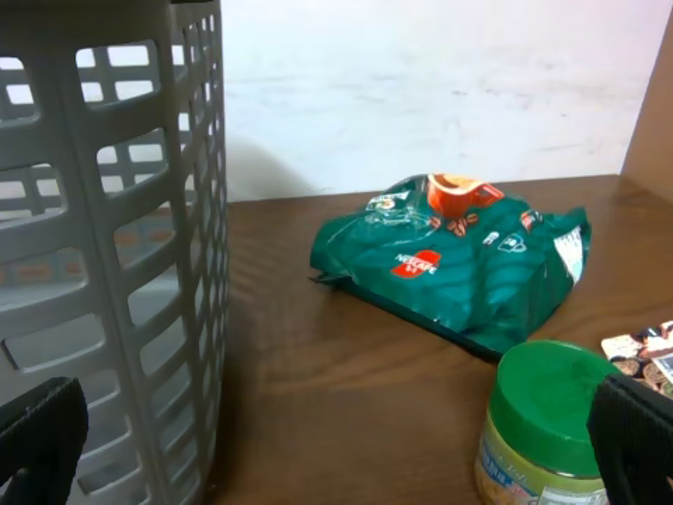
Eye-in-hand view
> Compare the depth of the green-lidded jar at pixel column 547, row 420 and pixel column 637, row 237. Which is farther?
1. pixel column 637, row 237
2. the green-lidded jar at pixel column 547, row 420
1
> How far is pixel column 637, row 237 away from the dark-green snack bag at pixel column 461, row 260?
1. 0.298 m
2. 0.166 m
1
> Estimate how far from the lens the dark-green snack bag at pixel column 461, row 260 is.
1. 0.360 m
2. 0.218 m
1
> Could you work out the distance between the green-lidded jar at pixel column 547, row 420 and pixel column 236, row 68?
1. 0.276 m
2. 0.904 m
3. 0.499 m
3
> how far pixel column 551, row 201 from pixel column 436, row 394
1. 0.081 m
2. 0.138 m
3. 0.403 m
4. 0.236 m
3
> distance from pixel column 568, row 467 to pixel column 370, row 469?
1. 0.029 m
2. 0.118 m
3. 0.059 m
2
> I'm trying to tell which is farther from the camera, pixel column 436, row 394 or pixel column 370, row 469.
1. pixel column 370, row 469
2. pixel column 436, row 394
2
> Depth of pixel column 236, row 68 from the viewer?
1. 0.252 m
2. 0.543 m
2
